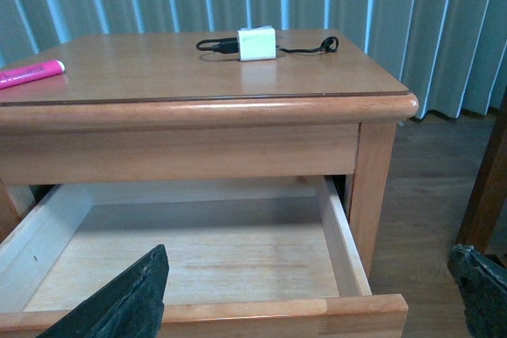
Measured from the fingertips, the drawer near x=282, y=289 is 298 millimeters away.
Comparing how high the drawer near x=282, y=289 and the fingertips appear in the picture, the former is lower.
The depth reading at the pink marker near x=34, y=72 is 386 millimeters.
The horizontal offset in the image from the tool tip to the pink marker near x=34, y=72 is 279 millimeters left.
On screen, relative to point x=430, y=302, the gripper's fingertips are higher.
